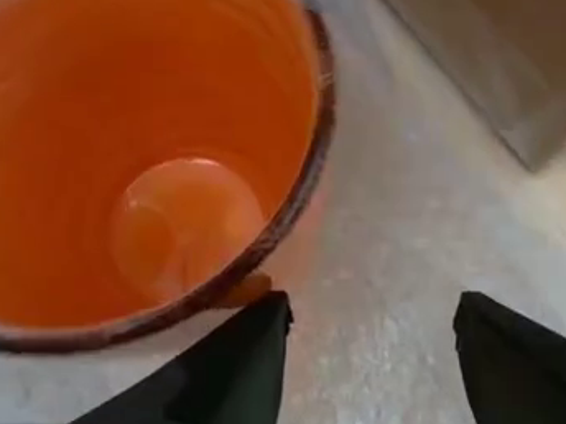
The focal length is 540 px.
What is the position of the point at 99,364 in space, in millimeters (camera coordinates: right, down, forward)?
(-56, 47, 169)

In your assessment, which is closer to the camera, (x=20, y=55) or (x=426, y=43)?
(x=20, y=55)

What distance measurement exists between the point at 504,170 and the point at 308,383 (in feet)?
0.32

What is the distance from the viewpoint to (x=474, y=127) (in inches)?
7.29

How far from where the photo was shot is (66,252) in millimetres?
153

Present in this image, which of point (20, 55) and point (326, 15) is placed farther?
point (326, 15)

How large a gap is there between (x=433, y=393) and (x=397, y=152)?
82mm

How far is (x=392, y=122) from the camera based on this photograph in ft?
0.61

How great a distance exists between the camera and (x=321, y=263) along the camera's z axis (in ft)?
0.57

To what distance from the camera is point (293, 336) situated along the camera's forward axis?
16.8cm

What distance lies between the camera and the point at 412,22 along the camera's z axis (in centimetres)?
19.0

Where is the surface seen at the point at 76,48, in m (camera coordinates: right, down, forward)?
(-0.052, -0.042, 0.143)

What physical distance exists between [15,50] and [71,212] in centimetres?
4.5

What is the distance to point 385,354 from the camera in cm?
16.5

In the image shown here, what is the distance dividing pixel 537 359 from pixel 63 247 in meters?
0.13

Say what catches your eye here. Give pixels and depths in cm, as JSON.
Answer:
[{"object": "mug", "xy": [58, 115], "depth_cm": 15.0}]

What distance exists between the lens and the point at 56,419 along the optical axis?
0.543ft
